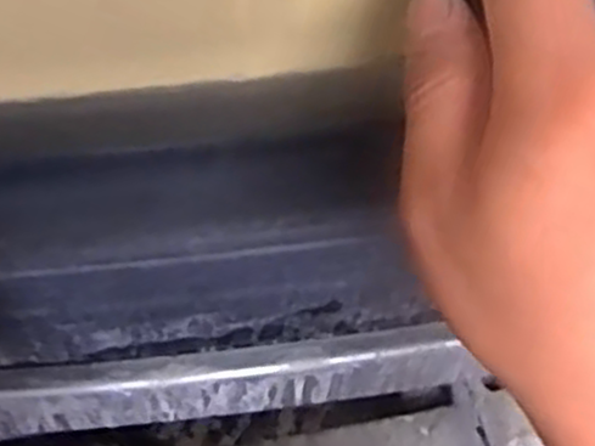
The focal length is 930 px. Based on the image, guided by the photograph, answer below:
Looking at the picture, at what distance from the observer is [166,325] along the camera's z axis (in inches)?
14.52

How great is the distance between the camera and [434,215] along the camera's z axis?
224mm

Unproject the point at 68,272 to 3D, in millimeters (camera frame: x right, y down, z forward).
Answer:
(-86, 19, 342)

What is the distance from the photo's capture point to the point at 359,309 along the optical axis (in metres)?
0.384

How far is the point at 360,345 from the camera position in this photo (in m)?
0.433

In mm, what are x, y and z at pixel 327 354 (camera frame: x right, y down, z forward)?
(13, 62, 431)

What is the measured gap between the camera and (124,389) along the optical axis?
1.382ft

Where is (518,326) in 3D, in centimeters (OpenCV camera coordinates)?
(5.0, 2.4, 21.6)

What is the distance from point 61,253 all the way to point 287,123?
9.8 cm

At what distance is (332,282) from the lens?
364 mm

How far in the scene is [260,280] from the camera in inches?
14.05

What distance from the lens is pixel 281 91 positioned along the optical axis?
0.322m

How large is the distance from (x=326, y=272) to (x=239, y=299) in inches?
1.41

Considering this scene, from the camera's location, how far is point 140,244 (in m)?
0.348
